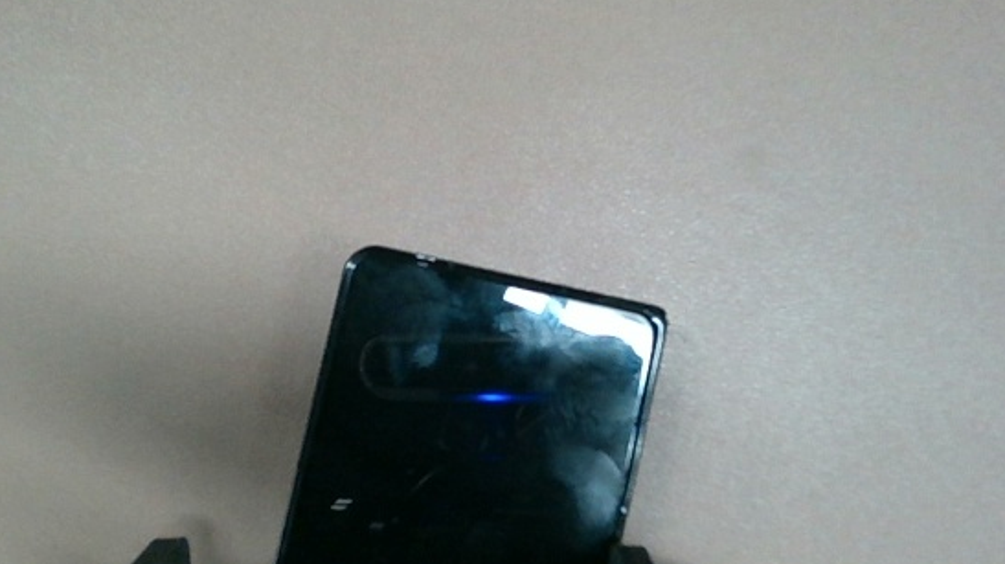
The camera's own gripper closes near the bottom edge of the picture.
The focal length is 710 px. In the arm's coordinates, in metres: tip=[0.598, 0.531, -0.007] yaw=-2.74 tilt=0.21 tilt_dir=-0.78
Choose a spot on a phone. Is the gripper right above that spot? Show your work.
Phone: pixel (458, 507)
Going straight down, the gripper lands at: (406, 559)
Offset right in the image ≈ 0.014 m
Offset up in the image ≈ 0.016 m
Image right, in the arm's axes = (cos(yaw), sin(yaw)) = (cos(-2.74), sin(-2.74)) = (-0.920, -0.391)
Image up, in the arm's axes = (-sin(yaw), cos(yaw)) = (0.391, -0.920)
Move = offset right × image right + offset up × image up = 0.014 × (-0.920, -0.391) + 0.016 × (0.391, -0.920) = (-0.007, -0.020) m
Goal = tip + move = (0.598, 0.531) + (-0.007, -0.020) = (0.591, 0.511) m
Length of the move = √((-0.007)² + (-0.020)²) = 0.021 m
Lined up (within 0.02 m)? 0.021 ≥ 0.02, so no
